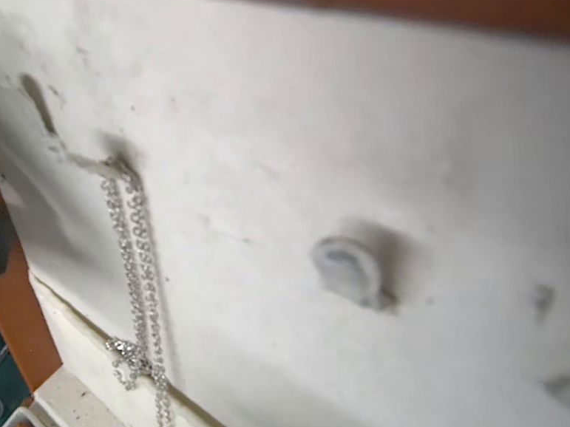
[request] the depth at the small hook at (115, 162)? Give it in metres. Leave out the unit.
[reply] 0.096
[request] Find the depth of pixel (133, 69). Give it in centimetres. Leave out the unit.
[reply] 8.0
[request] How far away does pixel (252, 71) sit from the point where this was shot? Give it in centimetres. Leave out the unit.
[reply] 6.8
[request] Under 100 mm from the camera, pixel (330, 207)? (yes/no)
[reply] Yes.
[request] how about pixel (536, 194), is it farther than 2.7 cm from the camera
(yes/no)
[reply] Yes.
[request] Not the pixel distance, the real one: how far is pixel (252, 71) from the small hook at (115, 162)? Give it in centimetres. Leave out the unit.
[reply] 4.1
